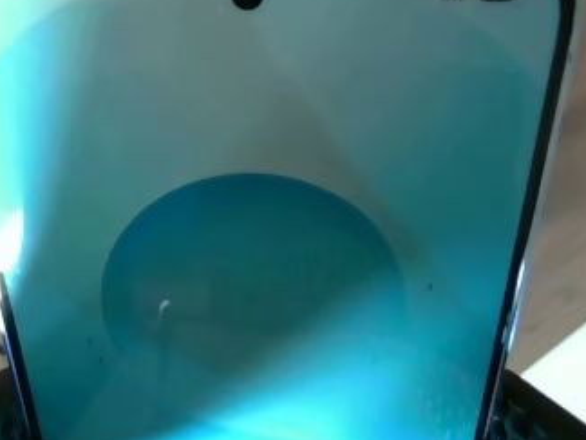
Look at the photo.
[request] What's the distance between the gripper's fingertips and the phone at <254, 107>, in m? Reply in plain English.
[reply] The gap between the jaw tips and the phone at <254, 107> is about 0.051m.
